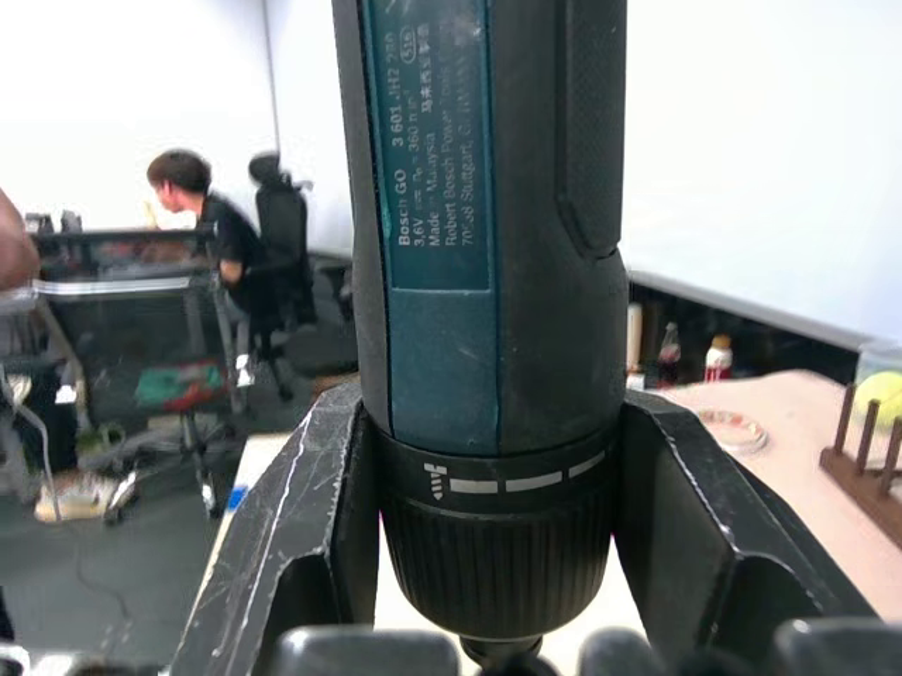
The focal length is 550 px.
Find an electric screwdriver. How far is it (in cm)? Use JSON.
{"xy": [484, 104], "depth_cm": 6.0}
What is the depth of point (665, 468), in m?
0.070
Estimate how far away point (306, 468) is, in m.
0.068
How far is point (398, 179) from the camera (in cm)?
6.4
